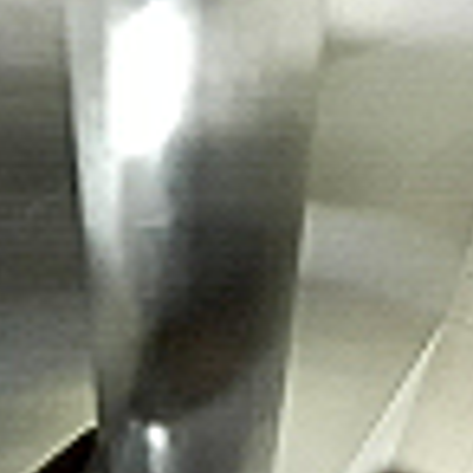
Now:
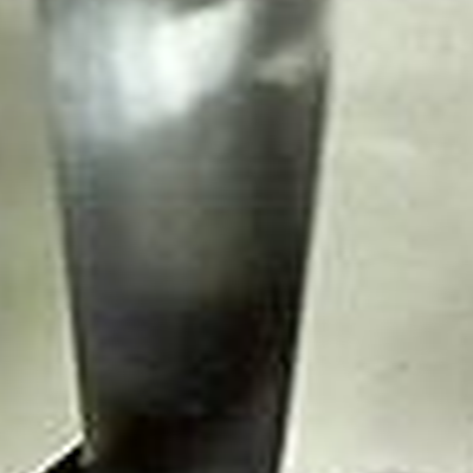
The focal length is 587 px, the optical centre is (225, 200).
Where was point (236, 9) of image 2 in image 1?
moved
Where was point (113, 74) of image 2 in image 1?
moved
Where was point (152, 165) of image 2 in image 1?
moved
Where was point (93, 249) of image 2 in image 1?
on the gripper
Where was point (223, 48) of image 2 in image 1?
moved
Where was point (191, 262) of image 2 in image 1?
moved
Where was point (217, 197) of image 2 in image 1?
moved
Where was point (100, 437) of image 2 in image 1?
on the gripper
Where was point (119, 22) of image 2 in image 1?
moved
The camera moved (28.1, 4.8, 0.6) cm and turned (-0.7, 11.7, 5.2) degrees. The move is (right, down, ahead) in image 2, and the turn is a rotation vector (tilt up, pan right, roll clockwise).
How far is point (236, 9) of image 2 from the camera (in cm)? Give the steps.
In image 1: it moved, so can't triangulate
Estimated depth ≈ 7.3 cm
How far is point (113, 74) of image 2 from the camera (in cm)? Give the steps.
In image 1: it moved, so can't triangulate
Estimated depth ≈ 7.8 cm
